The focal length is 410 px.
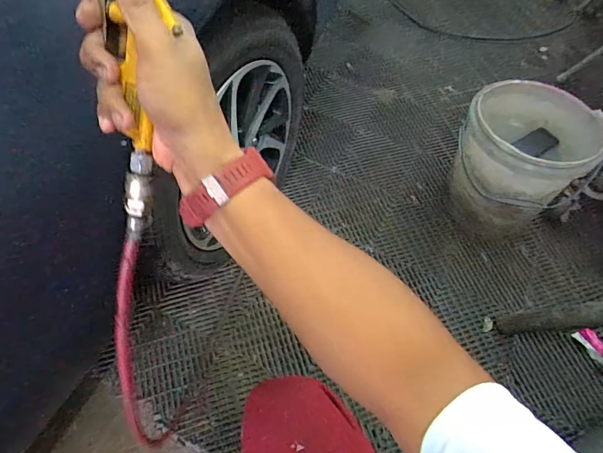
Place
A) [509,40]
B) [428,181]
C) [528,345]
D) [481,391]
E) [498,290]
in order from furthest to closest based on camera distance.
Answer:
[509,40]
[428,181]
[498,290]
[528,345]
[481,391]

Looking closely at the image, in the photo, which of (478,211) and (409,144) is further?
(409,144)

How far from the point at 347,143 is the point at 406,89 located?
0.33 metres

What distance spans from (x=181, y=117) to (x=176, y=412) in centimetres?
79.6

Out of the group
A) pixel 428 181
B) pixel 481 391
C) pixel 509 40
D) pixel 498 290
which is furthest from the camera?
pixel 509 40

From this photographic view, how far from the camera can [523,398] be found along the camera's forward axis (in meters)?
0.92

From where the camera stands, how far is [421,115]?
4.520 feet

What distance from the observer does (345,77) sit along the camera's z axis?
1.42 metres

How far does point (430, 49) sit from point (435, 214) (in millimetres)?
709

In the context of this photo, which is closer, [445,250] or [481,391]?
[481,391]

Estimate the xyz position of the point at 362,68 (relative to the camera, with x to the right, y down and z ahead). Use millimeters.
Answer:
(216, -560, 1458)

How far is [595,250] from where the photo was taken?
3.616 feet

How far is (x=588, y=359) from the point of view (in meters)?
0.92

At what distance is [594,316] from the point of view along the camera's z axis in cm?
74.4

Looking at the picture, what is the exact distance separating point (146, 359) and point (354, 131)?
90.1cm

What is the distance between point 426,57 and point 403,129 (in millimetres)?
337

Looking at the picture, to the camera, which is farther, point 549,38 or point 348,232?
point 549,38

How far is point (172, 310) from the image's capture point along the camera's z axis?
99.6 cm

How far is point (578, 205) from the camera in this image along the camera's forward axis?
1073 millimetres

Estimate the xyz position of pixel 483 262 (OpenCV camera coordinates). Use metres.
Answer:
(0.482, 0.094, 1.086)

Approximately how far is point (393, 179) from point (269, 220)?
969 mm

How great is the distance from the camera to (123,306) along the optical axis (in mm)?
383

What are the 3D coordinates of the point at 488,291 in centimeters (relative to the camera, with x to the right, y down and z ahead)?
(47.4, 16.5, 103.9)
